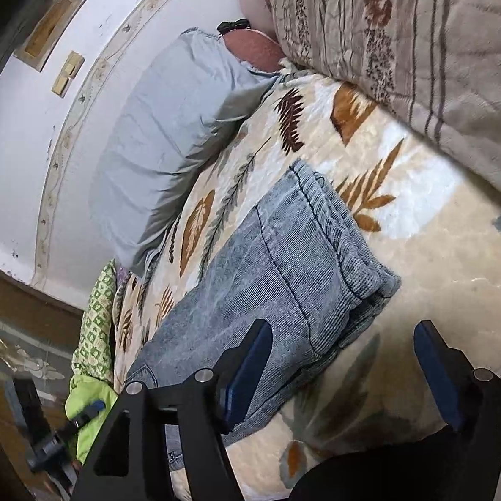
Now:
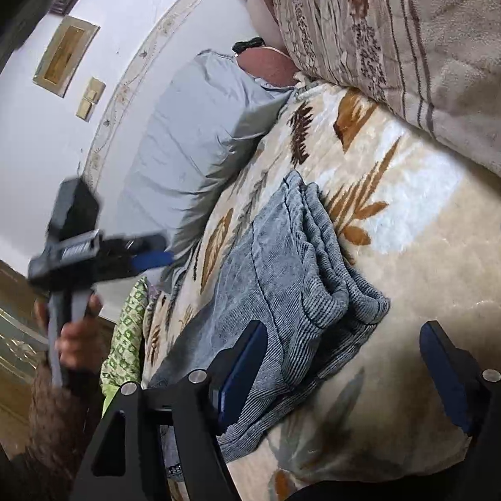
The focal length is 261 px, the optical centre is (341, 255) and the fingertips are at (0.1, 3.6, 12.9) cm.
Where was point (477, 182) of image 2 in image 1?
[472, 186]
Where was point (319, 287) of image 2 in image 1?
[363, 265]
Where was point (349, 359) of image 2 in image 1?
[365, 329]
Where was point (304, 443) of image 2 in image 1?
[319, 412]
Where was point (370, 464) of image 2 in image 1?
[384, 422]
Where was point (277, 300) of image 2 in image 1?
[298, 280]
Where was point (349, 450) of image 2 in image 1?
[364, 412]
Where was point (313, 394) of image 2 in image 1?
[331, 364]
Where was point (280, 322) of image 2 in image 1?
[302, 299]
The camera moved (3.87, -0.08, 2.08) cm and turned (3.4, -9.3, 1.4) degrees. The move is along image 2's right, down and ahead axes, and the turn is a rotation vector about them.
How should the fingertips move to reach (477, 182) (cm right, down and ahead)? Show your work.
Same point in image 1: (472, 186)
Lens distortion: too large to triangulate
Estimated depth ~ 11.7 cm
Right of the camera ~ 7.0 cm
Down from the camera ~ -3.8 cm
Offset = (right, down, depth) - fingertips = (7.0, -3.8, 11.7) - (0.1, 3.6, 12.9) = (6.9, -7.4, -1.2) cm
If I closed now, would that point be between the fingertips? no
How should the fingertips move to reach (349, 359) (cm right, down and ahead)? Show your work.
Same point in image 1: (365, 329)
Lens distortion: small
Without the rotation = (365, 329) rotated by (-3.4, 9.3, -1.4) degrees = (412, 347)
Parallax in x = 412 - 349 = 63 px
Pixels from centre = 412 - 341 = 71 px
Depth = (focal length * move right - pixels from centre * move ahead) / parallax = (261 * 3.87 - 71 * 2.08) / 63 = (1010.07 - 147.68) / 63 = 862.39 / 63 = 13.7 cm
Right of the camera ~ 0.5 cm
Down from the camera ~ 5.8 cm
Offset = (right, down, depth) - fingertips = (0.5, 5.8, 13.7) - (0.1, 3.6, 12.9) = (0.4, 2.2, 0.8) cm
If I closed now, would that point be between the fingertips? no
